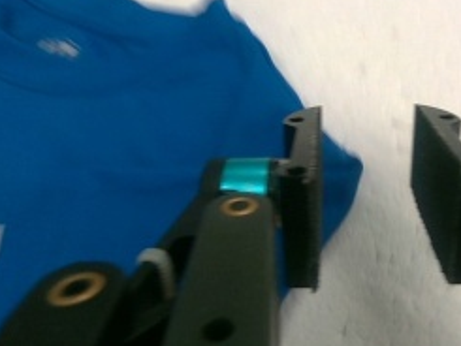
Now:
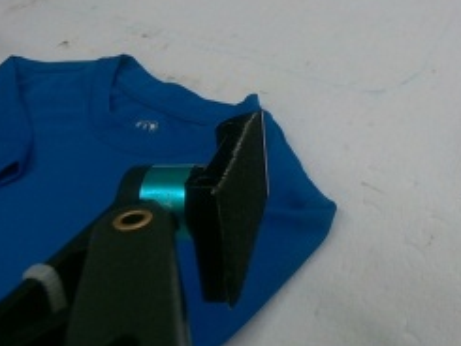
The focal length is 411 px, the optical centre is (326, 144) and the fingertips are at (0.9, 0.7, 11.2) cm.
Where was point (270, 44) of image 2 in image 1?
out of view
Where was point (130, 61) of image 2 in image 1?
out of view
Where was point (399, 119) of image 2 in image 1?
[437, 25]
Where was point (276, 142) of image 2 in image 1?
[259, 66]
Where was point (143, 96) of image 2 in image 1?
[54, 6]
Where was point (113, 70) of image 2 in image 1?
out of view
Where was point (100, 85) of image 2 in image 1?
out of view
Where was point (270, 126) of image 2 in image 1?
[249, 44]
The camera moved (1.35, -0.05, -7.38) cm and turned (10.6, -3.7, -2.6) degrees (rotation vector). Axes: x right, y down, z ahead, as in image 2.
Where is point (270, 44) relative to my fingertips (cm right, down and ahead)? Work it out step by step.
Match in image 1: out of view, so can't triangulate
Depth by eye: about 31.1 cm
Right of the camera = (x - centre x) * depth / focal length = (270 - 326) * 31.1 / 411 = -4.2 cm
Down from the camera = (y - centre y) * depth / focal length = (44 - 144) * 31.1 / 411 = -7.6 cm
From the fingertips = (right, down, depth) - fingertips = (-4.2, -7.6, 31.1) - (0.9, 0.7, 11.2) = (-5.1, -8.3, 19.9) cm
Would closing now pinch that exact spot? no
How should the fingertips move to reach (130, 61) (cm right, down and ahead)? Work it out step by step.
Match in image 1: out of view, so can't triangulate
Depth by eye: about 30.8 cm
Right of the camera = (x - centre x) * depth / focal length = (130 - 326) * 30.8 / 411 = -14.7 cm
Down from the camera = (y - centre y) * depth / focal length = (61 - 144) * 30.8 / 411 = -6.2 cm
From the fingertips = (right, down, depth) - fingertips = (-14.7, -6.2, 30.8) - (0.9, 0.7, 11.2) = (-15.6, -6.9, 19.6) cm
Would closing now pinch that exact spot? no
